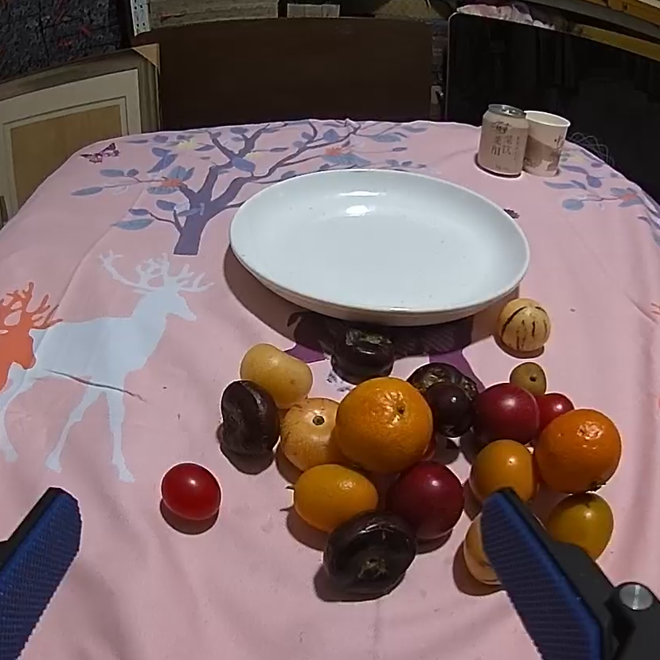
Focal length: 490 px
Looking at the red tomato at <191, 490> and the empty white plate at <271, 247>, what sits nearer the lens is the red tomato.
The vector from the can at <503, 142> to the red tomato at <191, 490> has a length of 58 centimetres.
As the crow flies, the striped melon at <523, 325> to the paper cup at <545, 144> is 41 centimetres.
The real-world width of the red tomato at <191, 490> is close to 3 centimetres.
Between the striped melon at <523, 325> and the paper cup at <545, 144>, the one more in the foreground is the striped melon.
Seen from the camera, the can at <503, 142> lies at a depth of 55 centimetres.
